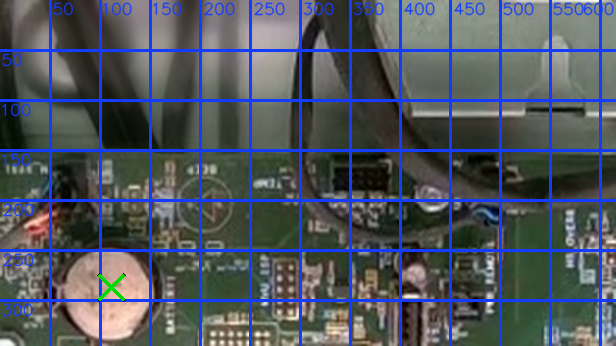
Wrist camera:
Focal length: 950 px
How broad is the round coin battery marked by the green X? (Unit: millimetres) 22
